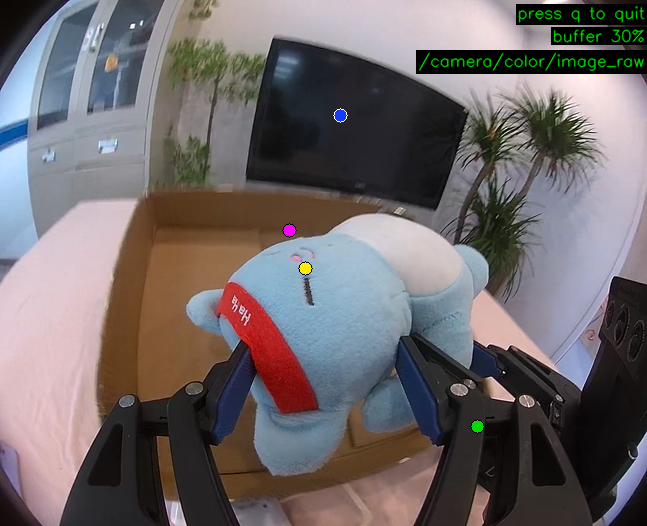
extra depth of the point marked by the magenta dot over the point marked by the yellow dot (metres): 0.290
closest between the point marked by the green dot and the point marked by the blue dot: point marked by the green dot
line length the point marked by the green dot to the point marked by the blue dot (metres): 1.171
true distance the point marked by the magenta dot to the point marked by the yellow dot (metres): 0.302
